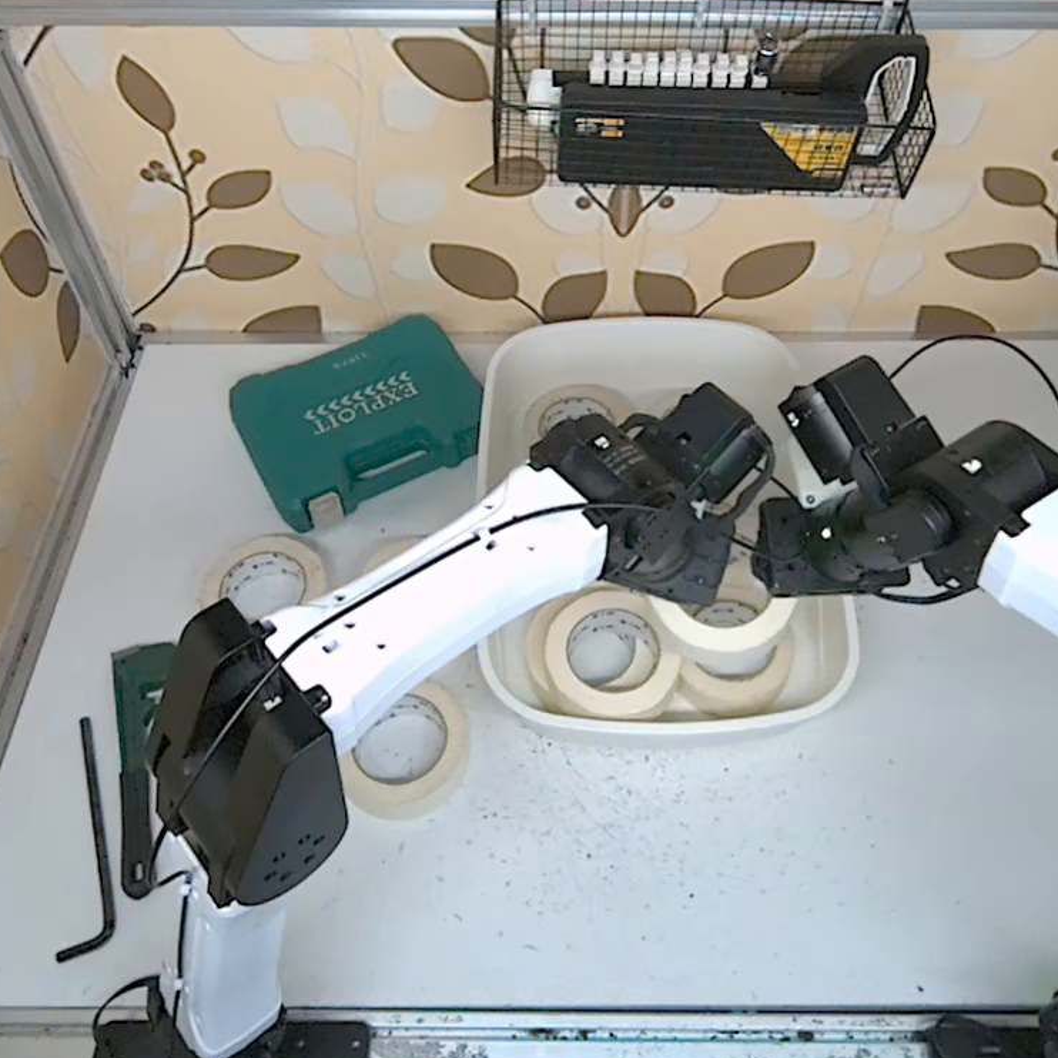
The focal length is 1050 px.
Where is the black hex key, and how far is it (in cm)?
(109, 916), 82.2 cm
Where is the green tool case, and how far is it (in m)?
(330, 428), 1.085 m
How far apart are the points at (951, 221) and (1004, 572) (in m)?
0.711
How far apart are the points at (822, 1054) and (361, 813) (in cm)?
40.1
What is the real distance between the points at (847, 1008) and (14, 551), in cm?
87.1
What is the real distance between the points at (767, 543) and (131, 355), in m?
0.870
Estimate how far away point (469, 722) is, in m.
0.923
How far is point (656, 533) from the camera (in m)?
0.576
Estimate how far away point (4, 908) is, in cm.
83.5
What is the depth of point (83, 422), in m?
1.221
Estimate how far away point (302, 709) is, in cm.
46.4
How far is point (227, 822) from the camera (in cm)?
49.0
